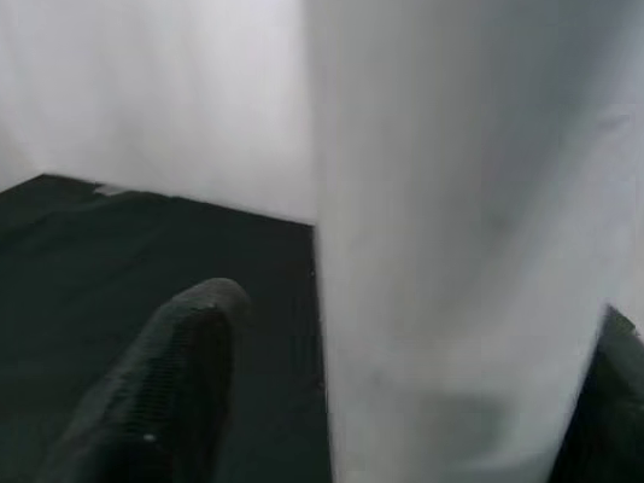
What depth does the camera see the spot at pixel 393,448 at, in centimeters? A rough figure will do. 6 centimeters
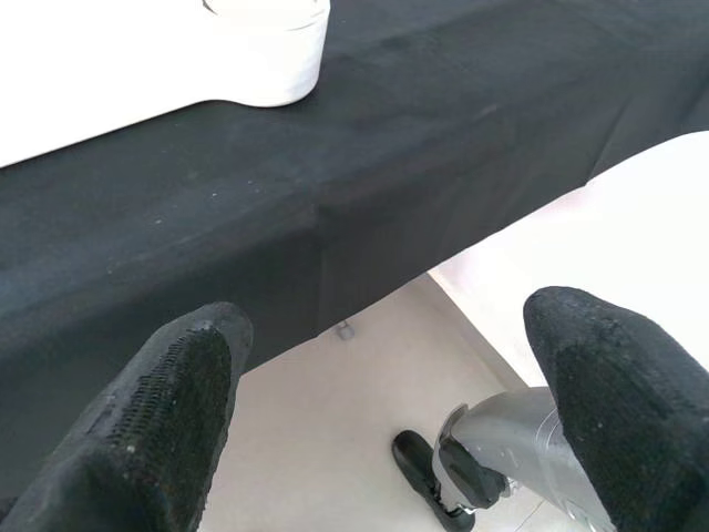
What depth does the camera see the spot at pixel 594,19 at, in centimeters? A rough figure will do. 38 centimeters
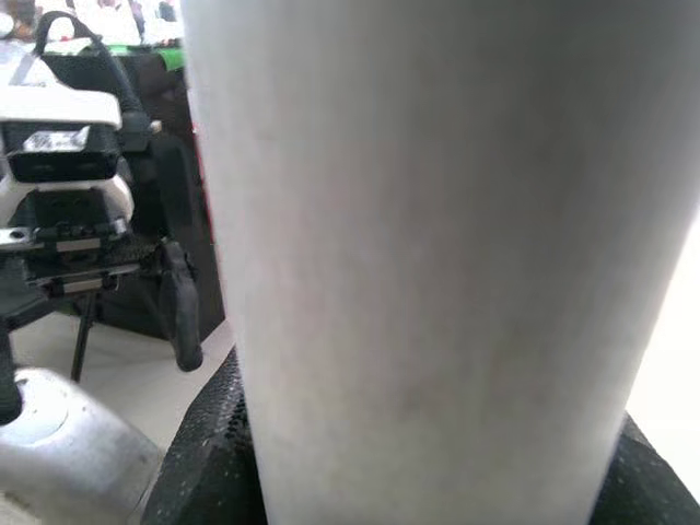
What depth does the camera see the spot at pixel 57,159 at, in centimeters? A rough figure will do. 18 centimeters
